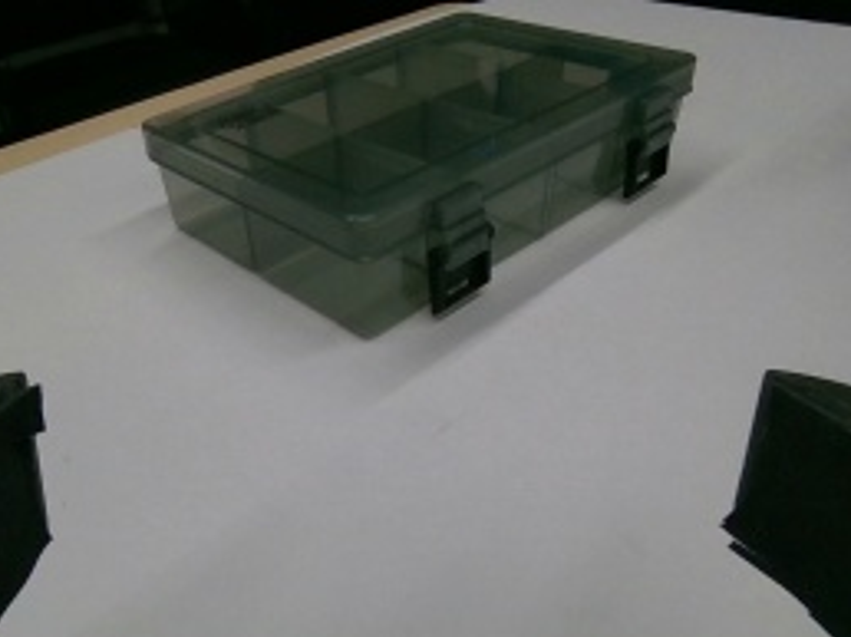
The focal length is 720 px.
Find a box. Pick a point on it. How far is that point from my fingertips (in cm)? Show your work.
Where the fingertips would meet: at (404, 409), depth: about 11.2 cm
Box: at (384, 153), depth: about 26.5 cm
Forward = object depth - fingertip depth = 26.5 - 11.2 = 15.3 cm
Right of the fingertips: about 0.6 cm
Down from the fingertips: about -9.2 cm
Straight-line distance = sqrt(forward^2 + right^2 + down^2) = sqrt(15.3^2 + 0.6^2 + (-9.2)^2) = 17.9 cm
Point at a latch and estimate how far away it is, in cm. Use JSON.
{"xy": [460, 226], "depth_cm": 23.8}
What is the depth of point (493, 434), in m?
0.210
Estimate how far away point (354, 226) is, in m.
0.219
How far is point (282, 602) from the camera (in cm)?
17.2
